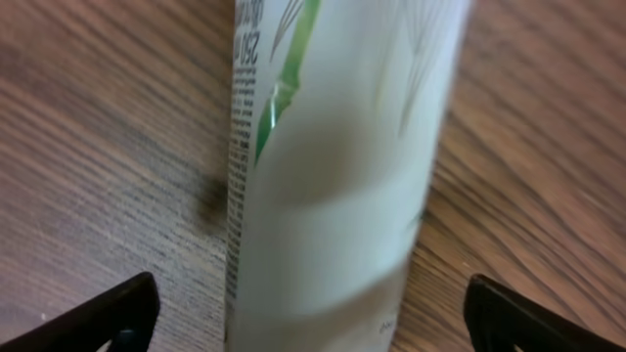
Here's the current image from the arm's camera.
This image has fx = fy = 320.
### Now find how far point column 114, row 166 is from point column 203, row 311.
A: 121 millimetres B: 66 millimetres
B

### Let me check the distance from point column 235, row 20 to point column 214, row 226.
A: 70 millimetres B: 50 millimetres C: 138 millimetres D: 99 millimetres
A

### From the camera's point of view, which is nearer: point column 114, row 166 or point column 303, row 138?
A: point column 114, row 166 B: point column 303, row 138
B

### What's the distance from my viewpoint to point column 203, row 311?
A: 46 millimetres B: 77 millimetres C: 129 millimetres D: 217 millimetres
C

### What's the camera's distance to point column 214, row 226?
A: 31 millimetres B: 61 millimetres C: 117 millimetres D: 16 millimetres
C

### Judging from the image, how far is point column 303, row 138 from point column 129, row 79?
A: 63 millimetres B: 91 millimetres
A

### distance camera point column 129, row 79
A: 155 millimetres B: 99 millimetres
B

